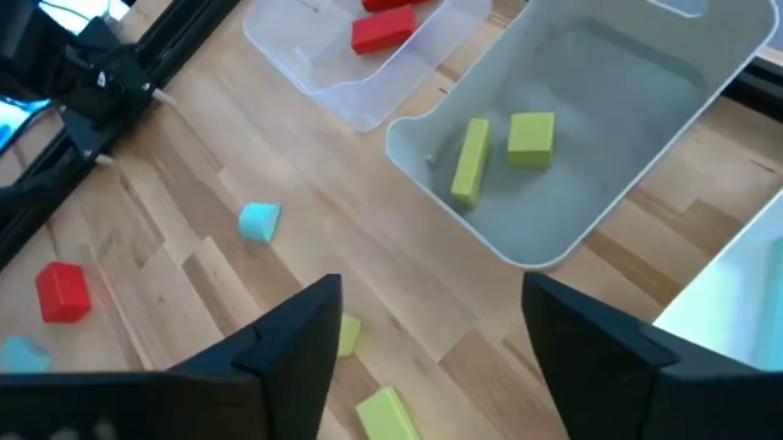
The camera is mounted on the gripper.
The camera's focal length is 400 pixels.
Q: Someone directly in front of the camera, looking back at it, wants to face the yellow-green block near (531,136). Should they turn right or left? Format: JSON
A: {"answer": "left"}
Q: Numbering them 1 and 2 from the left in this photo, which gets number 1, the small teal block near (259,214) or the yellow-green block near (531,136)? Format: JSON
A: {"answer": "the small teal block"}
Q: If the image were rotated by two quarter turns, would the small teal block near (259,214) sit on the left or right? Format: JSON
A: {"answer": "right"}
